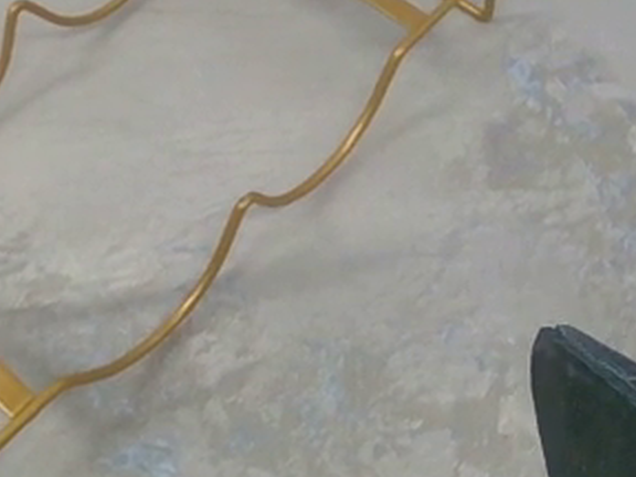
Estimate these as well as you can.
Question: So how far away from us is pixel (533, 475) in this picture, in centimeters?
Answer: ~37cm

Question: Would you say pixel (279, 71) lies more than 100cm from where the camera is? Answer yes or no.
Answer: no

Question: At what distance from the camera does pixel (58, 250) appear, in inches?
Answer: ~17in

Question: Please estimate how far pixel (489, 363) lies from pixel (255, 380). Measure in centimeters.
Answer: ~10cm

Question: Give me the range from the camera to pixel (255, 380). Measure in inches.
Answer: ~15in

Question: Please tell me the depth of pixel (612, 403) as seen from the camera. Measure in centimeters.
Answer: ~12cm

